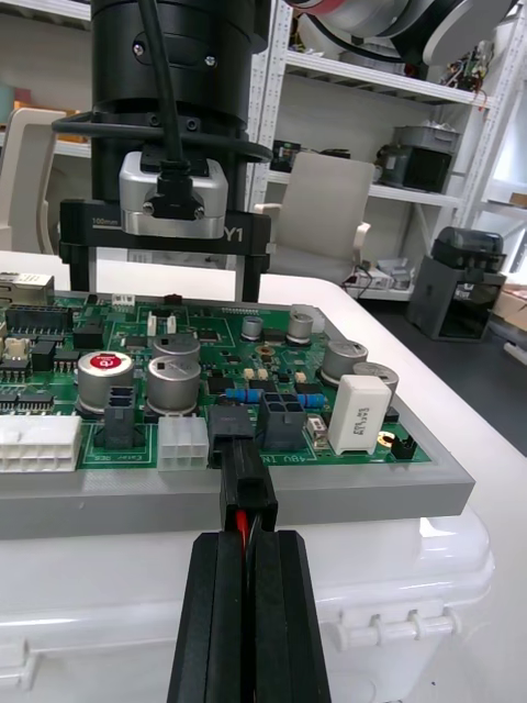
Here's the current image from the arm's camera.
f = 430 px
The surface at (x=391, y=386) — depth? approx. 0.16 m
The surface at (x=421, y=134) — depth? approx. 2.70 m
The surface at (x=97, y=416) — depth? approx. 0.14 m
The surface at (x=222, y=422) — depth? approx. 0.13 m
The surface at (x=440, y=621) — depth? approx. 0.16 m
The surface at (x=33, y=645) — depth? approx. 0.13 m
